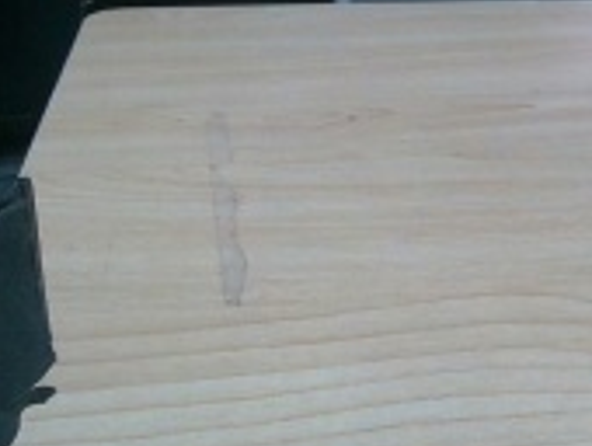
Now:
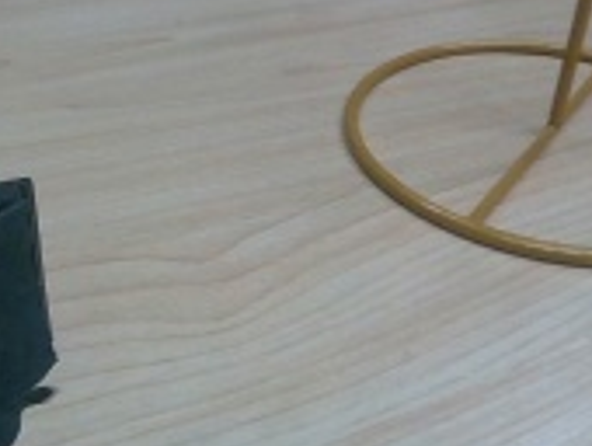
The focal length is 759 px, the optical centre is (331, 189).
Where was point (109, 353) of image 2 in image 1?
[560, 375]
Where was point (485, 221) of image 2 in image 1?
out of view
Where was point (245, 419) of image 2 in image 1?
out of view
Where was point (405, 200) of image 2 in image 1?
out of view
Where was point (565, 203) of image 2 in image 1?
out of view
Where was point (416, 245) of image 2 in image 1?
out of view
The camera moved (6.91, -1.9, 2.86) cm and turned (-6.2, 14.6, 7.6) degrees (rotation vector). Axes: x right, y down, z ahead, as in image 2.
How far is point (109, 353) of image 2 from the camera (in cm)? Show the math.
Same point in image 1: (560, 375)
Lens distortion: small
With the camera's turn undone = (560, 375) rotated by (6.2, -14.6, -7.6) degrees = (374, 266)
Shift in x = 374 − 109 = 265 px
Pixels from centre = 374 − 331 = 43 px
Depth = (focal length × move right − pixels from centre × move ahead) / shift = (759 × 6.91 − 43 × 2.86) / 265 = (5244.69 − 122.98) / 265 = 5121.71 / 265 = 19.3 cm
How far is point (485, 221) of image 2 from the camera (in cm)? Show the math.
Same point in image 1: out of view, so can't triangulate
Estimated depth ≈ 24.3 cm
